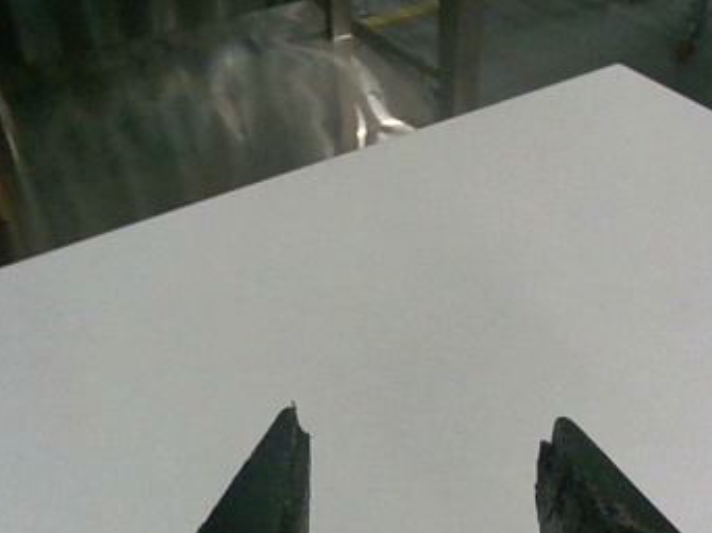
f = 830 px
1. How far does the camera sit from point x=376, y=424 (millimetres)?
Approximately 446 millimetres.
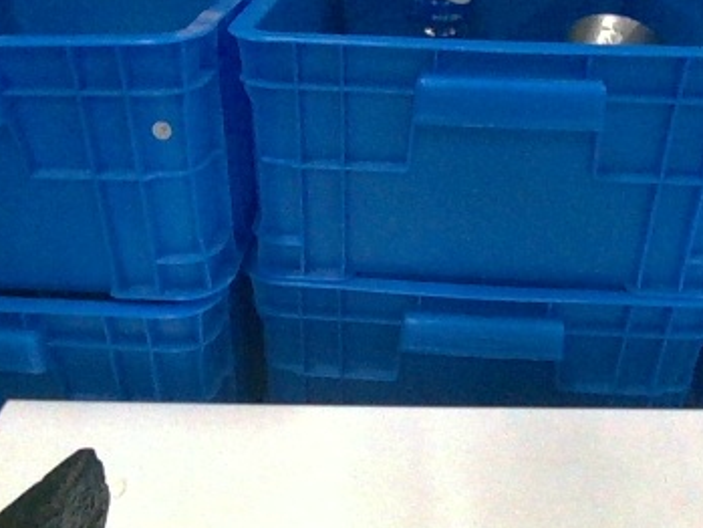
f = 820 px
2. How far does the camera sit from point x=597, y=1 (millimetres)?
Approximately 803 millimetres.
